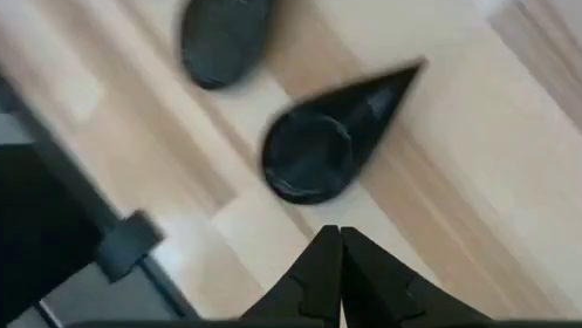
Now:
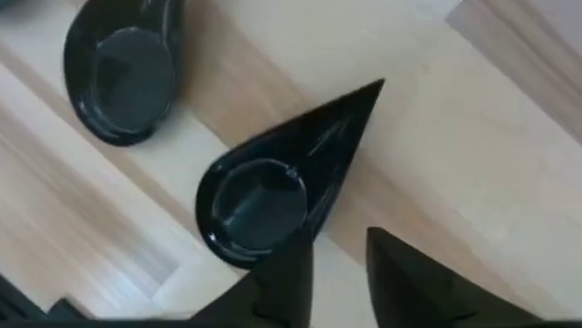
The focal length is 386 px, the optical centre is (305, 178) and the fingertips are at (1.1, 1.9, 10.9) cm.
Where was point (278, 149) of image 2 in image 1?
[332, 110]
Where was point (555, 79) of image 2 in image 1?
[573, 81]
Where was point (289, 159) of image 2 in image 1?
[341, 119]
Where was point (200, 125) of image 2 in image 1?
[274, 82]
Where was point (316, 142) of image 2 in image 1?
[363, 108]
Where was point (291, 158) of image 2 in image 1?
[342, 119]
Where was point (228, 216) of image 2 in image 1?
[285, 159]
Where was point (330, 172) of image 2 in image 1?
[370, 133]
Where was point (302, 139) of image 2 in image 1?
[353, 105]
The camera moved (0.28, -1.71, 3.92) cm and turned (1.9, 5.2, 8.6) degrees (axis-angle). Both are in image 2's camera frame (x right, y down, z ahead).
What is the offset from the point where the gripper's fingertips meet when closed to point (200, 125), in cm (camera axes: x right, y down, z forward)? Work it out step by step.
Match in image 1: (274, 82)
Lens distortion: small
With the camera's turn undone = (274, 82) rotated by (-1.9, -5.2, -8.6) degrees = (226, 103)
Parallax in x = 226 - 200 = 26 px
Pixels from centre = 226 - 305 = -79 px
Depth = (focal length * move right - pixels from centre * move ahead) / parallax = (386 * 0.28 - (-79) * 3.92) / 26 = (108.08 - (-309.68)) / 26 = 417.76 / 26 = 16.1 cm
Right of the camera = (x - centre x) * depth / focal length = (200 - 305) * 16.1 / 386 = -4.4 cm
Down from the camera = (y - centre y) * depth / focal length = (125 - 178) * 16.1 / 386 = -2.2 cm
From the fingertips = (right, down, depth) - fingertips = (-4.4, -2.2, 16.1) - (1.1, 1.9, 10.9) = (-5.5, -4.1, 5.2) cm
If I closed now, would that point be between the fingertips? no
